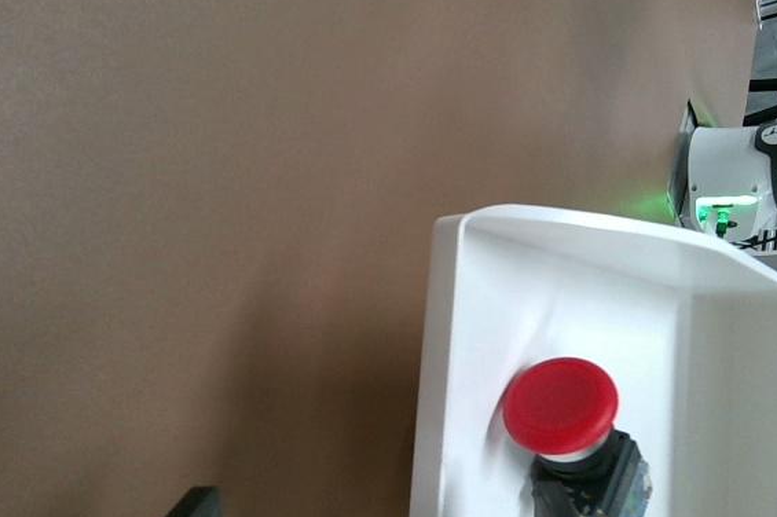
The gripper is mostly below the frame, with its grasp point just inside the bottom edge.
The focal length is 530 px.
Forward gap along the gripper's axis between gripper tips and the red cap seen at (561, 404)?
0.035 m
In the image from the wrist camera, what shift lines the gripper up on the red cap seen at (561, 404)?
0.065 m right, 0.018 m up
